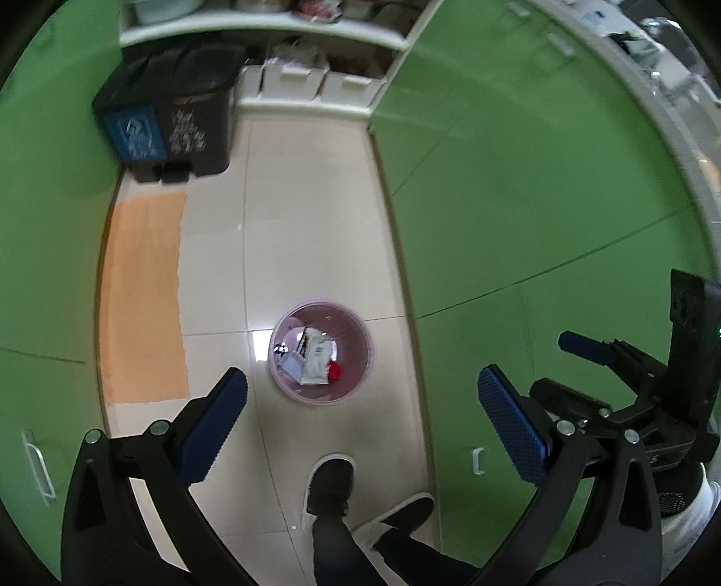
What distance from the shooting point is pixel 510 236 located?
1.448ft

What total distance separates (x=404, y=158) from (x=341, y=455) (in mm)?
865

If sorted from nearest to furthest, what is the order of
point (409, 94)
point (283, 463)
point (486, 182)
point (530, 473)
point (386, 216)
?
point (530, 473)
point (486, 182)
point (283, 463)
point (409, 94)
point (386, 216)

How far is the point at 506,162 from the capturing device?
0.418 metres

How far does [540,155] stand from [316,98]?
83.4 centimetres

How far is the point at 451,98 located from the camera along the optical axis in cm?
51.6

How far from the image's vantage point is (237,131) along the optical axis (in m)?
0.809

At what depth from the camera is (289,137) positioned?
871 mm

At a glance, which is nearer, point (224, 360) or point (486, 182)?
point (486, 182)

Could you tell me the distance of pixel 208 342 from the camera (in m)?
0.632

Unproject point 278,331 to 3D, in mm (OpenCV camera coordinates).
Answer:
(-171, 83, 558)

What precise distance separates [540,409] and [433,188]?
65.7 centimetres

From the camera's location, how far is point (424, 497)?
2.190 ft

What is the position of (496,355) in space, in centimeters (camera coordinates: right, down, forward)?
(26.9, 12.6, 48.9)

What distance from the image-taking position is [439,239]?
25.64 inches

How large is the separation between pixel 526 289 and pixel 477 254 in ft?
0.460

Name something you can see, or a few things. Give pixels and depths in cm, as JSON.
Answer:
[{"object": "tiled floor", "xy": [311, 235], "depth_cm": 80.2}, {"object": "green cabinets", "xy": [518, 180], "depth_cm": 40.1}]

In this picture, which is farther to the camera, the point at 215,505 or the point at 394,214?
the point at 394,214
